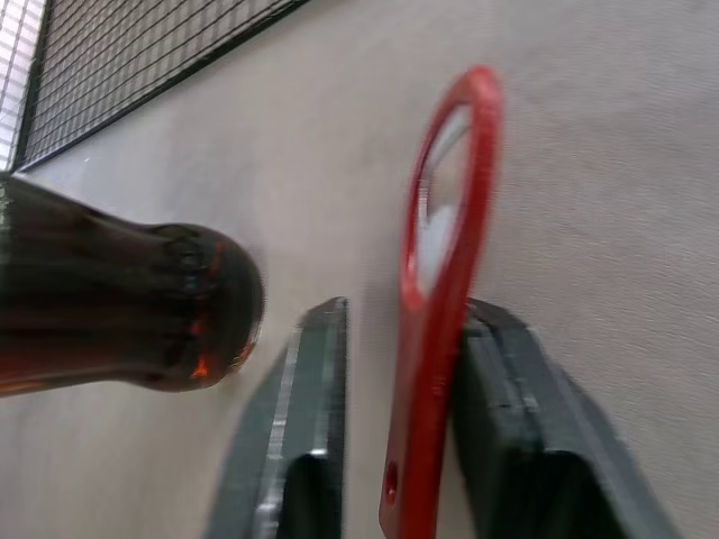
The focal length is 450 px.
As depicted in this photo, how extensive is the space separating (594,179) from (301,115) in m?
0.100

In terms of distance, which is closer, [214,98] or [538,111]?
[538,111]

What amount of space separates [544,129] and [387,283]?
53mm

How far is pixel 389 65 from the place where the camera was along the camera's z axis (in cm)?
13.4

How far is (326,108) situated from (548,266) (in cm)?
9.1

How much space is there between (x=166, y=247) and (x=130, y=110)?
0.457 feet

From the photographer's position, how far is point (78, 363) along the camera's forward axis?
0.126 metres

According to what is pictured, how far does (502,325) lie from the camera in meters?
0.075

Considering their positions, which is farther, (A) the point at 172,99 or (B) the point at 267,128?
(A) the point at 172,99

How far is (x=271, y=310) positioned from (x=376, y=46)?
9.1 centimetres

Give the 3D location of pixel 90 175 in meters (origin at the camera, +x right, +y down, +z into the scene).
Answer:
(-0.159, -0.056, 0.264)

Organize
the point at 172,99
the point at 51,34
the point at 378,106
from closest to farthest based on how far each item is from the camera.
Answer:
the point at 378,106 → the point at 172,99 → the point at 51,34

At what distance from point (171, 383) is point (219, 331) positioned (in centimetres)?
2.5

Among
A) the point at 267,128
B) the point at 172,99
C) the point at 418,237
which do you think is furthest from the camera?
the point at 172,99

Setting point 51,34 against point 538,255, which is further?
point 51,34

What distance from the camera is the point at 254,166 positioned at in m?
0.167

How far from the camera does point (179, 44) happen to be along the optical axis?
217 millimetres

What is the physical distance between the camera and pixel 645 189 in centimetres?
8.7

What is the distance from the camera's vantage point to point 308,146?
0.151 m

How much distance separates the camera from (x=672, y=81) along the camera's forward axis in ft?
0.288

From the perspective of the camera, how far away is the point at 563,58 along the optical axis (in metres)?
0.101

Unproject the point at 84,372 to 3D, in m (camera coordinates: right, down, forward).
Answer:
(-0.080, 0.030, 0.130)

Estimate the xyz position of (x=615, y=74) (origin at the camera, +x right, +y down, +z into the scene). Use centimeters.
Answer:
(5.5, -4.2, 9.4)
